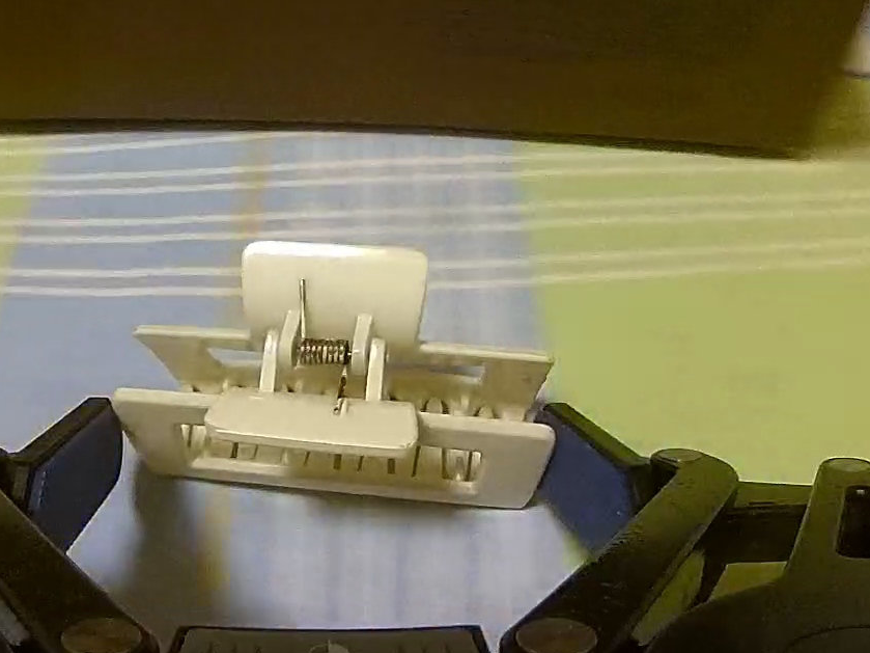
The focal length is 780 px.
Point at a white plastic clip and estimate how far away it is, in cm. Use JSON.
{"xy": [343, 402], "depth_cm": 11.6}
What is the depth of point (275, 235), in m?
0.206
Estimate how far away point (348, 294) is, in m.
0.126
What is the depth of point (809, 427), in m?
0.156
